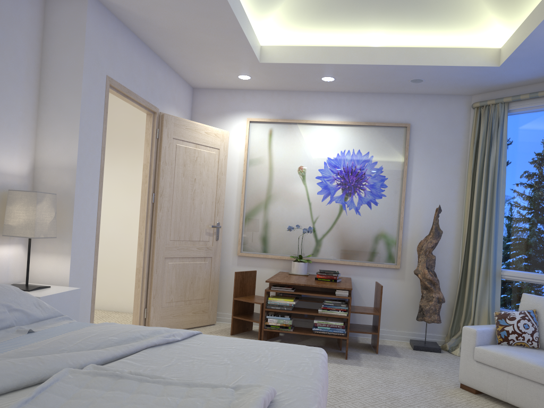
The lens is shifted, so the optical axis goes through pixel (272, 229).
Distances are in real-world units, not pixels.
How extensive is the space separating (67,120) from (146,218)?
133cm

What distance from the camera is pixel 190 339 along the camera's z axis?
7.37 ft

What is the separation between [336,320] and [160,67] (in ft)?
8.95

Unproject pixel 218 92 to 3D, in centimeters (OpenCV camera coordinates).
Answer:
(-58, -147, 506)

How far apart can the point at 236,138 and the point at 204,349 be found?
3.32m

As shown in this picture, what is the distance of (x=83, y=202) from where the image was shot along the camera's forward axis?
10.3 feet

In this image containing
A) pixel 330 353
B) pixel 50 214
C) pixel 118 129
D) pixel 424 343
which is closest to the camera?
pixel 50 214

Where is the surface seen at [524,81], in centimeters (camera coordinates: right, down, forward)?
(222, -130, 413)

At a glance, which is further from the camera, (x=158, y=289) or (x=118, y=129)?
(x=118, y=129)

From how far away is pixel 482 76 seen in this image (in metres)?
4.10

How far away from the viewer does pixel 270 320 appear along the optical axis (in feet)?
13.3

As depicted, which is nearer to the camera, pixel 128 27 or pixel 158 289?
pixel 128 27

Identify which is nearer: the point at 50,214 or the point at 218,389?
the point at 218,389

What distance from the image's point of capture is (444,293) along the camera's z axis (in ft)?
15.4

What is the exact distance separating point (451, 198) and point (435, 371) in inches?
69.5

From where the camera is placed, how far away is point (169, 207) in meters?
4.35

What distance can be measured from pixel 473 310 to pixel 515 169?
54.0 inches

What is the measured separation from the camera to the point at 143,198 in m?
4.20

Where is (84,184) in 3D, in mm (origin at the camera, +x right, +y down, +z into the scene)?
(-1251, -301, 3135)

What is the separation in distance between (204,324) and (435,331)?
91.5 inches

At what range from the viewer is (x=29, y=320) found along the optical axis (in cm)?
229

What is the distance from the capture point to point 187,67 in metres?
4.41

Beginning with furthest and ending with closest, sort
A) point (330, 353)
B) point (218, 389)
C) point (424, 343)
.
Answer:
point (424, 343), point (330, 353), point (218, 389)
